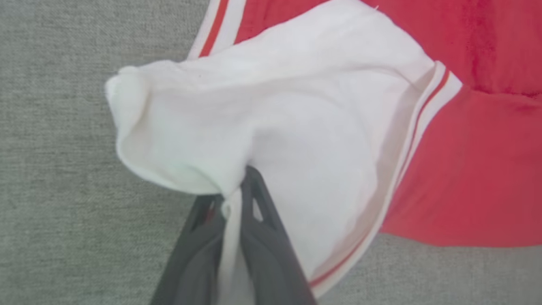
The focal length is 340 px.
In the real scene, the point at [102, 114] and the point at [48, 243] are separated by 54 mm, point to point.
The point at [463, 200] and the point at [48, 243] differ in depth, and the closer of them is the point at [48, 243].
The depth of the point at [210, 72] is 133 mm.
